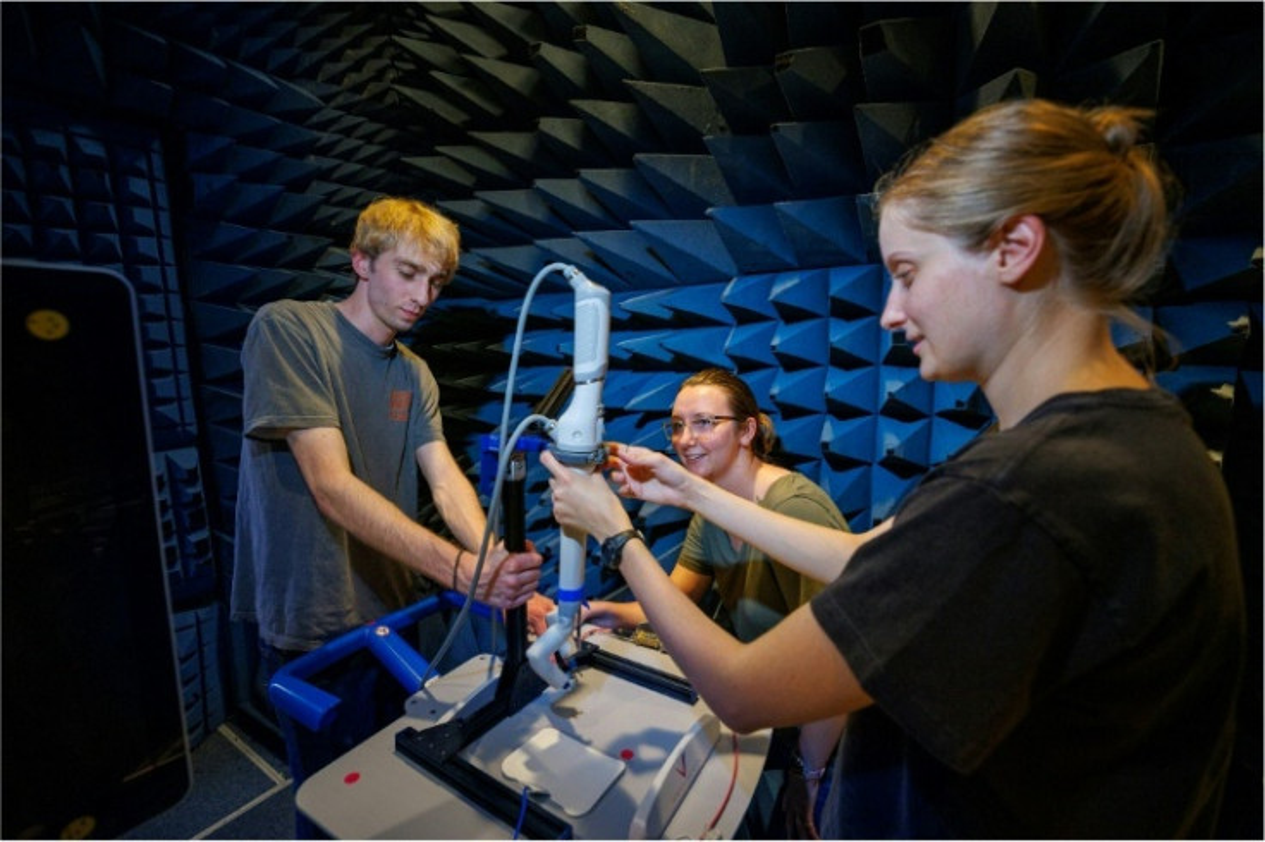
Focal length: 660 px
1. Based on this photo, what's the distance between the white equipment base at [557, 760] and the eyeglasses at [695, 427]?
70.4 centimeters
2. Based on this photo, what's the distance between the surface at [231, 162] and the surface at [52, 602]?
183.4 centimeters
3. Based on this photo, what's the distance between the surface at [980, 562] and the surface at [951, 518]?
3.7 centimeters
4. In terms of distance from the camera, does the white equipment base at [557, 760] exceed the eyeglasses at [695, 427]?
No
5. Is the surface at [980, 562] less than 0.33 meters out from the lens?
No
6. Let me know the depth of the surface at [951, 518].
50.1 centimeters
